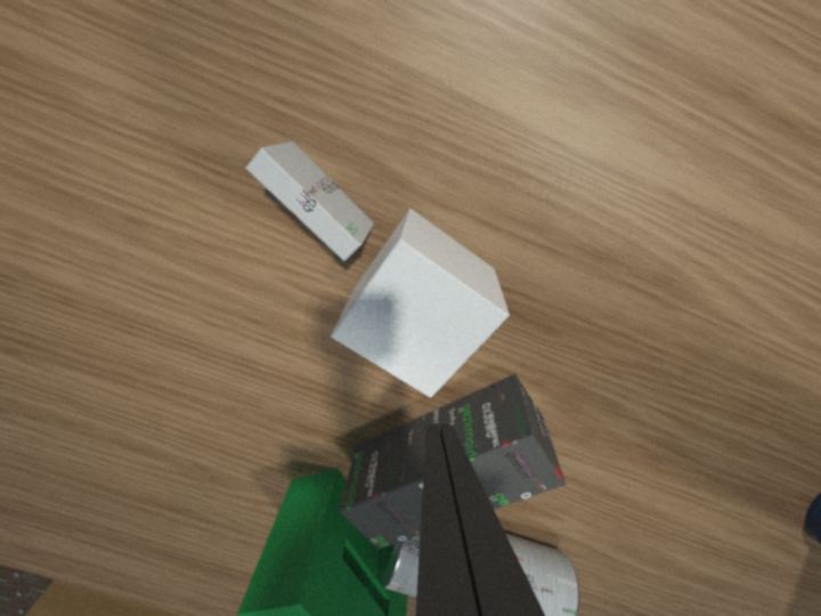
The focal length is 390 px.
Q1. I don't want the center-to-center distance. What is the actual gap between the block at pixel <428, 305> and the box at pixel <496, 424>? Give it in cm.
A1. 4.5 cm.

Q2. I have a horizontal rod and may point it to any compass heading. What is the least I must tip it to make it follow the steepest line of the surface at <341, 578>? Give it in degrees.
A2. 90°.

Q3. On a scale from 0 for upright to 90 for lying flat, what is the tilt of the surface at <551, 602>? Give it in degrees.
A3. 48°.

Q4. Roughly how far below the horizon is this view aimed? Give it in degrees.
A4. 63°.

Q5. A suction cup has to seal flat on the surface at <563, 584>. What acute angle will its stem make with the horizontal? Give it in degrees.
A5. 22°.

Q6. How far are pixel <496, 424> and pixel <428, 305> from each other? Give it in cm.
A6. 8.9 cm.

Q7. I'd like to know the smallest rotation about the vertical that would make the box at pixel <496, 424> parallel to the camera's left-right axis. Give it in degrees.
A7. 33°.

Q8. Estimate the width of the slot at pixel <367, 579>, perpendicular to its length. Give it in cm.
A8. 1.3 cm.

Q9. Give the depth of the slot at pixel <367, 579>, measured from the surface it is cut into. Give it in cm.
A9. 0.9 cm.

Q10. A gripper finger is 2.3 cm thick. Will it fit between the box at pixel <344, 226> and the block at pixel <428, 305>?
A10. No.

